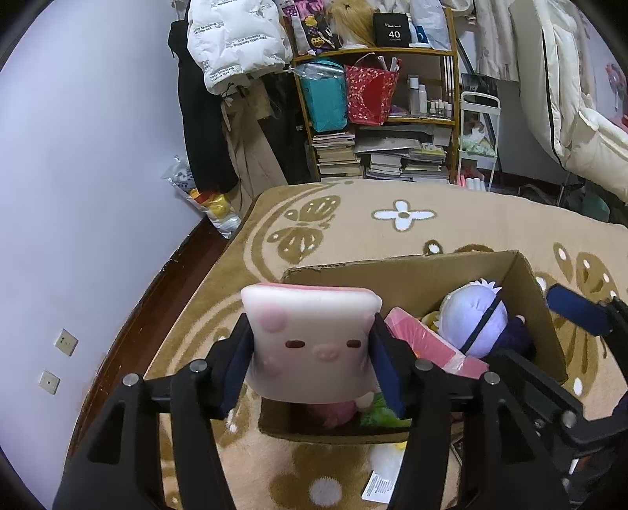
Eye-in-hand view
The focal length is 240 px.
When the spot at (363, 172) and the spot at (119, 314) are compared by distance to the camera, the closer is the spot at (119, 314).
Measured from the camera, the spot at (142, 231) is 0.887 m away.
From the lens, the spot at (370, 120) is about 0.854 m away.
In camera coordinates, the spot at (207, 247) has a depth of 1.244 m.
Comparing the spot at (367, 421) and the spot at (194, 158), the more distant object is the spot at (194, 158).
